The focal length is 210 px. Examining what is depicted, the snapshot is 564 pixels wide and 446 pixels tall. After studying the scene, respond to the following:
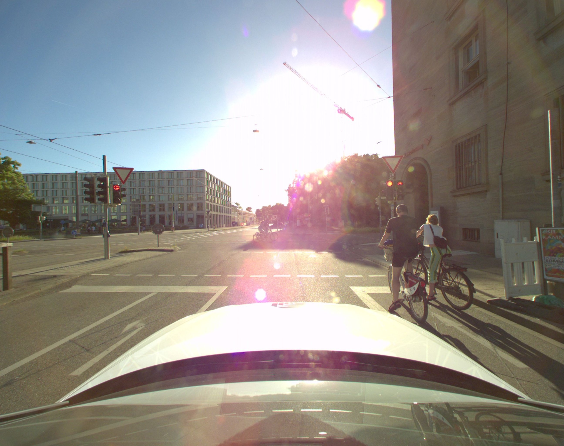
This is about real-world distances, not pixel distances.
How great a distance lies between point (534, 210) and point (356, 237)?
13.7 metres

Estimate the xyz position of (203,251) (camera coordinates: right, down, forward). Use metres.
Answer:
(-4.50, 1.61, 11.58)

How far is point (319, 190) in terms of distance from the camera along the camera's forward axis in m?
46.2

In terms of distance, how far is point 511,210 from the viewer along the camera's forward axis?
7033 mm

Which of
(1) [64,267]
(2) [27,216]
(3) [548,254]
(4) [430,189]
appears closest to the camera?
(3) [548,254]

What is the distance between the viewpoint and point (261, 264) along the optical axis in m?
8.01

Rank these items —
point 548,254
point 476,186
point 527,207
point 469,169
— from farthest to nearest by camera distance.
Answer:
point 469,169 → point 476,186 → point 527,207 → point 548,254

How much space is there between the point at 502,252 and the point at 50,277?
10723 mm

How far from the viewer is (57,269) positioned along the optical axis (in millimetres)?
7057

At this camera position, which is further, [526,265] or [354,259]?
[354,259]

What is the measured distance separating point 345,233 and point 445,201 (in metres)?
14.7

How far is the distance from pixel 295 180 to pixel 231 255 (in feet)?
141

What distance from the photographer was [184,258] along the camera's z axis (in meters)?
9.40

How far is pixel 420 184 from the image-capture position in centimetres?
1370

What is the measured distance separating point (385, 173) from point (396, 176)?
31.1 m

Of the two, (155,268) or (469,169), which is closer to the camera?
(155,268)

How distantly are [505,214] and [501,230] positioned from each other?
2.21 ft

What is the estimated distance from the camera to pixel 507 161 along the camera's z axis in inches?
280

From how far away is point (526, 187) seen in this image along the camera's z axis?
6574 mm

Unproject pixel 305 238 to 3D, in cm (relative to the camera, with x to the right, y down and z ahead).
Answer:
(187, 157, 2051)

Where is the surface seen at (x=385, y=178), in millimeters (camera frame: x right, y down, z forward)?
(19943, -8449, 42238)

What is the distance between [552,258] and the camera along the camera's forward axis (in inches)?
138

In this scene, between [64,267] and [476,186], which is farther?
[476,186]
